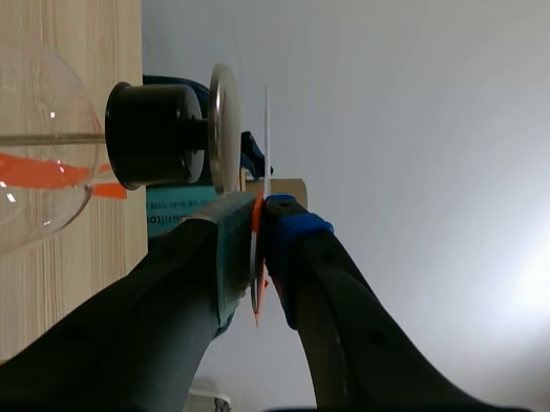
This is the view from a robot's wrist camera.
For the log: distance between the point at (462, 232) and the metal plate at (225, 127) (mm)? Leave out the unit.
1265
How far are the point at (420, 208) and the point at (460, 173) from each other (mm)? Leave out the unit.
155
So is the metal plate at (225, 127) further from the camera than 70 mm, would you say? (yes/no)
yes
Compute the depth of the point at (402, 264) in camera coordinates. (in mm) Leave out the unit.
1363
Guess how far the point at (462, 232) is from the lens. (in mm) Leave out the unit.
1245
